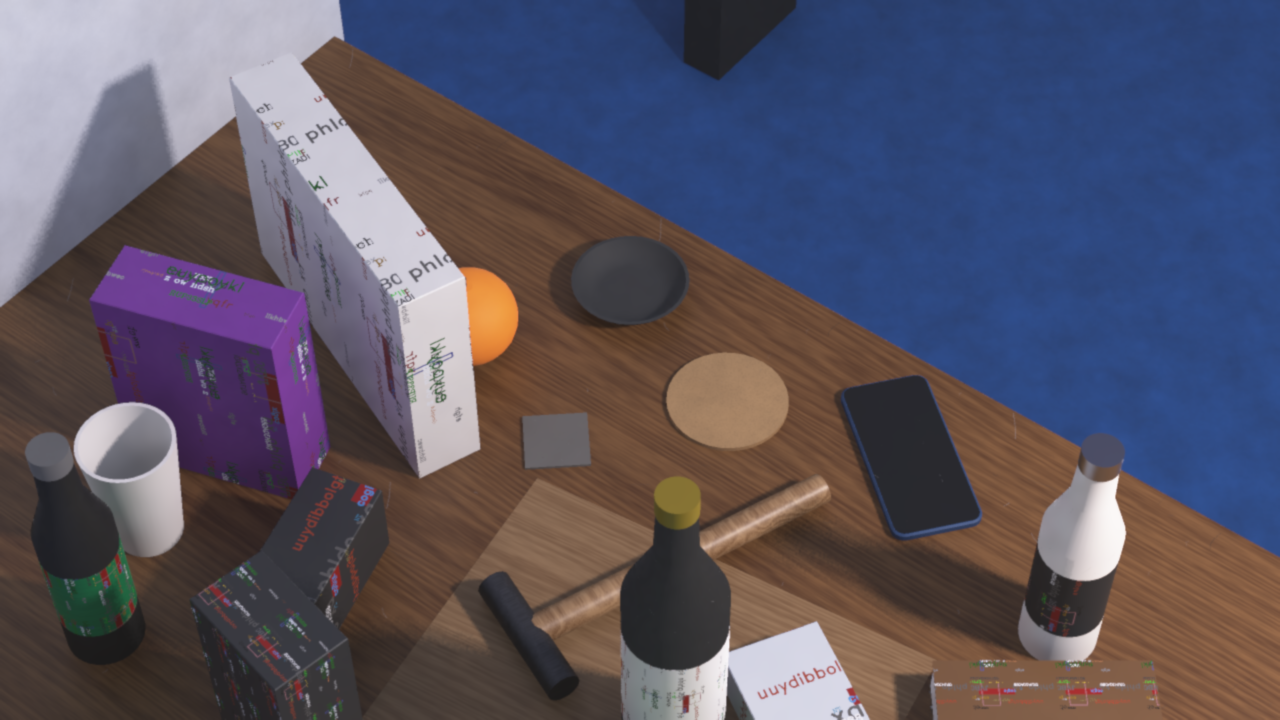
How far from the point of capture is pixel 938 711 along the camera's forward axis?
1.71 meters

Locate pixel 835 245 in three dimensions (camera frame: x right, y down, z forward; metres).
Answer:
(0.253, -0.148, 3.013)

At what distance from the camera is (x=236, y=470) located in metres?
1.87

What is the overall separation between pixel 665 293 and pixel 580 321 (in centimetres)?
7.8

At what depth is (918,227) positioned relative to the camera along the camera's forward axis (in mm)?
3033

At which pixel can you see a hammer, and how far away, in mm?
(605, 592), 1785 mm

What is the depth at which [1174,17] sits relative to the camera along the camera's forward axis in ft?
10.79

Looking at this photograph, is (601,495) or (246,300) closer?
(246,300)

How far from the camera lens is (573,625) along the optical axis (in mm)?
1777

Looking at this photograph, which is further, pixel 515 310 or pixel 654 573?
pixel 515 310

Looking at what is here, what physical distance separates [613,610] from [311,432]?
281 millimetres

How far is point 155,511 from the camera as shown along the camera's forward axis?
178.9 centimetres

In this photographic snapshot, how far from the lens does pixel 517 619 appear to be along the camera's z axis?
5.802 ft

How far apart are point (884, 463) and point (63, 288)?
28.48 inches

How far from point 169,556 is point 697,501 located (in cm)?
53.4

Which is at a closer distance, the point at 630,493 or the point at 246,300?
the point at 246,300

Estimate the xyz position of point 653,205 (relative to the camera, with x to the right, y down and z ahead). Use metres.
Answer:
(0.018, -0.203, 3.059)

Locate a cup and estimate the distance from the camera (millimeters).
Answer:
[131,454], 1826 millimeters

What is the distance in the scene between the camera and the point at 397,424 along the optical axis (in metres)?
1.87
